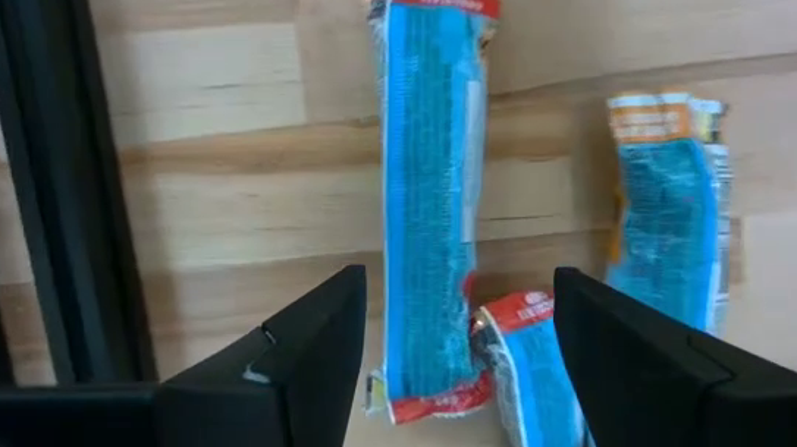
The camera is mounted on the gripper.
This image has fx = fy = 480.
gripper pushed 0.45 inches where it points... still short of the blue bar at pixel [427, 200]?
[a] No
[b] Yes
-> [b] Yes
